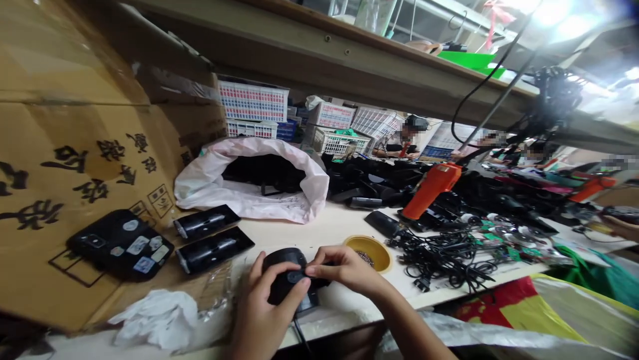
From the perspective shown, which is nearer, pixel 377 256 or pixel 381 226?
pixel 377 256

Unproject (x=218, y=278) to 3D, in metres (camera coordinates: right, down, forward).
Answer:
(-0.179, 0.239, 0.284)

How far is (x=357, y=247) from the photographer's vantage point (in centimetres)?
38.6

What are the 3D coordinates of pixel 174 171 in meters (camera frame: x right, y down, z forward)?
(-0.349, -0.021, 0.382)

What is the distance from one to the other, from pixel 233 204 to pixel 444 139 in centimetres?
310.1

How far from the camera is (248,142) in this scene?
38.7cm

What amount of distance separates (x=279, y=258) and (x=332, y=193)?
39.1cm

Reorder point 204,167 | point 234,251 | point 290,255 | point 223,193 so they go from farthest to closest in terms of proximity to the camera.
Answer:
point 223,193
point 204,167
point 234,251
point 290,255

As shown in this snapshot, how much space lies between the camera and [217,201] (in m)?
0.43

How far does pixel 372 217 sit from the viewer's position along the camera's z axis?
51.9 cm

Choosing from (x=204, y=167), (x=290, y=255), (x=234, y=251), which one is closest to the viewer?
(x=290, y=255)

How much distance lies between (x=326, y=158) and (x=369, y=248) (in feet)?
2.43

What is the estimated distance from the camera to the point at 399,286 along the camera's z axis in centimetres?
33.1

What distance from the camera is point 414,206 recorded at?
0.33 m

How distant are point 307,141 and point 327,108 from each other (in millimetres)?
769

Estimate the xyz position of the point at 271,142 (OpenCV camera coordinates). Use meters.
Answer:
(-0.116, -0.118, 0.395)

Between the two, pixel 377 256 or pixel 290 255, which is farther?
pixel 377 256

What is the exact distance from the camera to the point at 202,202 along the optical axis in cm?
40.8

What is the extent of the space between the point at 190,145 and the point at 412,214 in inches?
24.59

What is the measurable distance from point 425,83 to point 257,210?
1.834ft

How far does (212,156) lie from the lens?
372 mm

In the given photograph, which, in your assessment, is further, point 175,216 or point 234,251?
point 175,216

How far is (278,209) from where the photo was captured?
497mm
